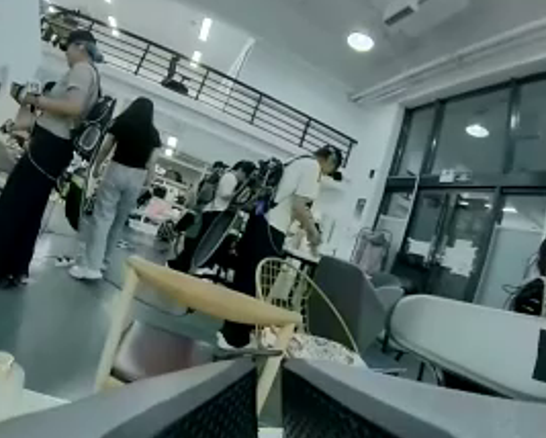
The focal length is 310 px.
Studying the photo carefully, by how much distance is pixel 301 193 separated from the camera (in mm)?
1893

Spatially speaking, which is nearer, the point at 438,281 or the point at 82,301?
the point at 82,301

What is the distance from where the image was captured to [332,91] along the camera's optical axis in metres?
7.019

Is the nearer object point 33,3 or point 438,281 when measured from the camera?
point 33,3

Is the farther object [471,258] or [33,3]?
[471,258]

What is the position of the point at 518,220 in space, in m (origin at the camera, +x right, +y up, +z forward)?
(3.490, -0.034, 3.723)

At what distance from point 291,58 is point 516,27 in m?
4.757

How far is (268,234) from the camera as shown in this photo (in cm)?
189.4

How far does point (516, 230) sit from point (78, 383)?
5017mm

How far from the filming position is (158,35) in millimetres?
6209

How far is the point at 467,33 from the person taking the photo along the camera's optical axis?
14.968 feet

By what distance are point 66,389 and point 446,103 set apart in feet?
22.813

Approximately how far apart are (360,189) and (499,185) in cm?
298.4

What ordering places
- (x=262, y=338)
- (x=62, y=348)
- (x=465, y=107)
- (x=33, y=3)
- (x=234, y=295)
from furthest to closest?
(x=465, y=107) > (x=33, y=3) > (x=62, y=348) > (x=262, y=338) > (x=234, y=295)

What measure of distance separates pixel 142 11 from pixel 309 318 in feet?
24.708

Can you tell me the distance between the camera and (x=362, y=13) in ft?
17.435

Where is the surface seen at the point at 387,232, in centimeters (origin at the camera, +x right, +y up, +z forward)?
(221.9, -26.4, 578.0)

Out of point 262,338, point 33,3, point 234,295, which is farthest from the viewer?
point 33,3

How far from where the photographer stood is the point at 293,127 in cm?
678.5

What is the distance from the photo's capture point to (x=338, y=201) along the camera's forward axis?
22.850 feet

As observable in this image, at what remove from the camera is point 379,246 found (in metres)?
5.511

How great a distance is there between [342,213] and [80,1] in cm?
799.4

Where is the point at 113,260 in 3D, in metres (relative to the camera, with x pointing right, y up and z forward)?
(-1.680, -0.449, 3.039)
